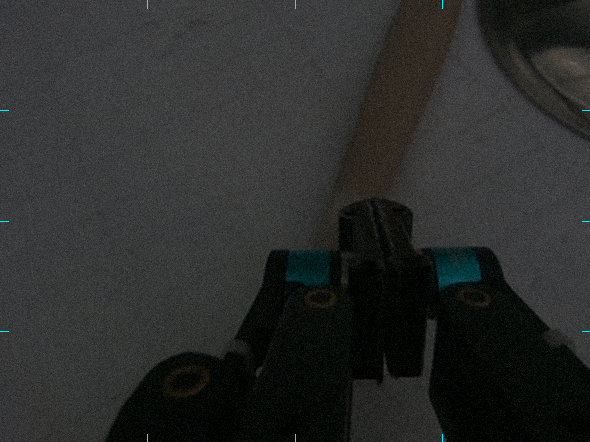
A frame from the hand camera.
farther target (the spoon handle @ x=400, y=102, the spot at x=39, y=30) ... the spot at x=39, y=30
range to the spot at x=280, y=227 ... 131 millimeters
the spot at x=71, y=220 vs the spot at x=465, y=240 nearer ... the spot at x=465, y=240
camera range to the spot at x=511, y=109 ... 138 millimeters
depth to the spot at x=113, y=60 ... 172 millimeters
